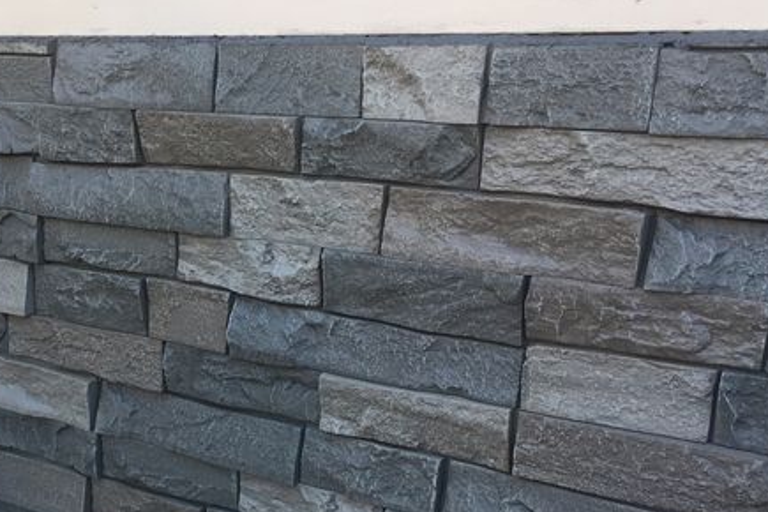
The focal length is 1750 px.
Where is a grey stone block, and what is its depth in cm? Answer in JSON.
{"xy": [641, 170], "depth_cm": 177.5}
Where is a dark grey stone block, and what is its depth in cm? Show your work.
Location: (288, 78)
Opposite edges: (218, 78), (359, 80)
Size in the image = sqrt((359 - 218)^2 + (80 - 78)^2) = 141 px
Actual size ≈ 16.0 cm
Distance from the camera = focal length * actual size / size in the image = 1750 * 16.0 / 141 = 198.6 cm
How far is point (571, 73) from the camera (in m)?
1.791
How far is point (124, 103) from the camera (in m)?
2.137
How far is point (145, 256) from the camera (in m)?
2.185
